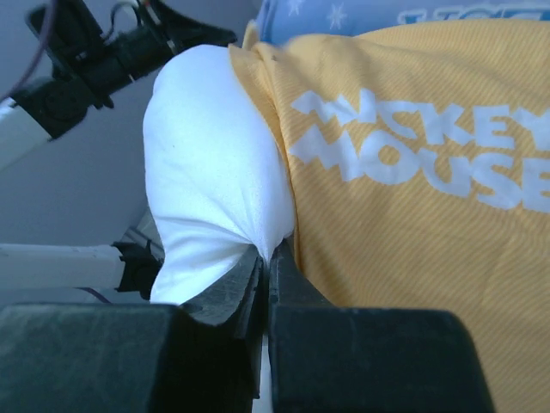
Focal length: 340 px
* **depth at point column 273, row 222:** 0.131 m.
* **line length point column 428, row 249 to the pillowcase at column 412, row 216:** 0.017 m.
* **measured distance point column 273, row 222 to the pillow at column 216, row 172:** 0.043 m.
* **the pillowcase at column 412, row 216 z-depth:** 0.161 m.
* **nearer of point column 221, row 280 and point column 428, row 249:** Point column 221, row 280.
* **point column 482, row 335 distance from viewpoint:** 0.146 m.
* **the pillow at column 216, row 172 range from camera:** 0.156 m.
